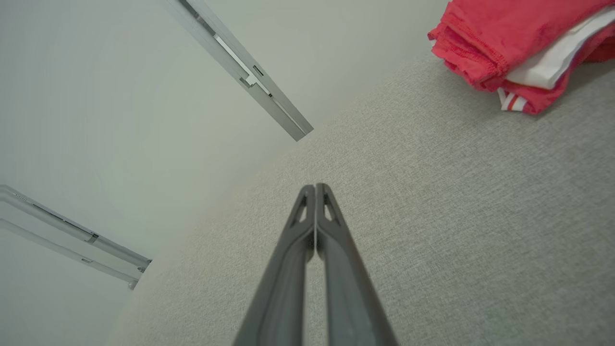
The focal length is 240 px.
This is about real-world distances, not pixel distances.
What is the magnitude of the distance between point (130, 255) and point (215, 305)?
1.119 metres

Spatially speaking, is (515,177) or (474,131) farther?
(474,131)

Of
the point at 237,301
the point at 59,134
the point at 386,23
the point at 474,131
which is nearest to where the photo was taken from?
the point at 474,131

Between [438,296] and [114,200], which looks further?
[114,200]

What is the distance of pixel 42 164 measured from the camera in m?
0.805

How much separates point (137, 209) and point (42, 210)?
413 mm

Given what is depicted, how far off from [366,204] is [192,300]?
283 millimetres

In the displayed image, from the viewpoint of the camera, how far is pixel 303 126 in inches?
30.12

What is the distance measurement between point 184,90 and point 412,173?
69.0 cm

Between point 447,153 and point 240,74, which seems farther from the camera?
point 240,74

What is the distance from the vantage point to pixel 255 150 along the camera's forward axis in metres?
0.807

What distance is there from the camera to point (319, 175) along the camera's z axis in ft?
1.030

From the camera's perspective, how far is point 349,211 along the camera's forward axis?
23.7 centimetres

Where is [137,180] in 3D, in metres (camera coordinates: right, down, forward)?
(-0.625, 0.034, 0.864)

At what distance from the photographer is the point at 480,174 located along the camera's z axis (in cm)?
17.7

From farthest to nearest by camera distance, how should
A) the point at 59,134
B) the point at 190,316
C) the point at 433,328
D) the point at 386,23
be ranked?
1. the point at 59,134
2. the point at 386,23
3. the point at 190,316
4. the point at 433,328

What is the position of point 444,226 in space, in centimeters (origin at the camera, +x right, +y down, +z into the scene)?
(10.0, 4.0, 17.1)

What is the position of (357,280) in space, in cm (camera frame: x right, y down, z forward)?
(1.3, 2.9, 6.1)

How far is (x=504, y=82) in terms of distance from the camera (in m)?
0.189

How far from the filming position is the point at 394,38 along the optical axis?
0.625m

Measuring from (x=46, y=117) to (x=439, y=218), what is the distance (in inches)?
42.73

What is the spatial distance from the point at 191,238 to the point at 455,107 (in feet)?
1.662

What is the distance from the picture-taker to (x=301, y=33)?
61.3 centimetres
